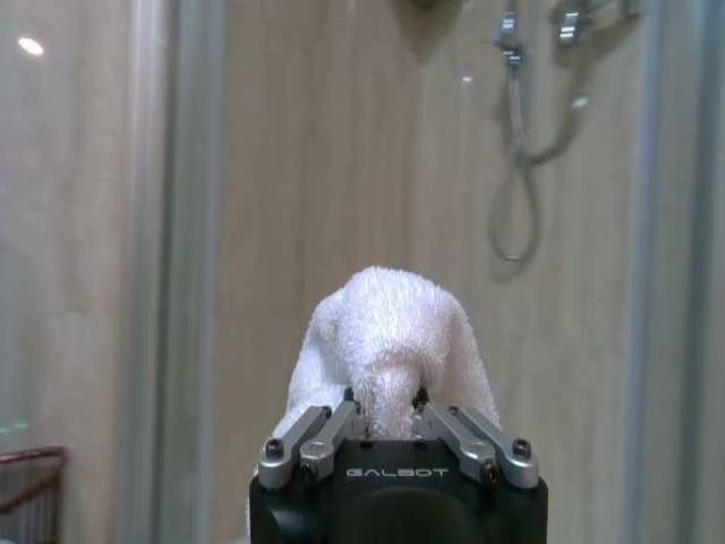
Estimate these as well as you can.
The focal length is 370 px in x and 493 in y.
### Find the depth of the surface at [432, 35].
81.4 centimeters

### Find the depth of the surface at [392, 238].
81.5 centimeters

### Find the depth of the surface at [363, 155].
76.8 centimeters

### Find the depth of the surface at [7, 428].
47.6 centimeters

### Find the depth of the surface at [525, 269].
62.1 centimeters

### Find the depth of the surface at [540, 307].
59.5 centimeters

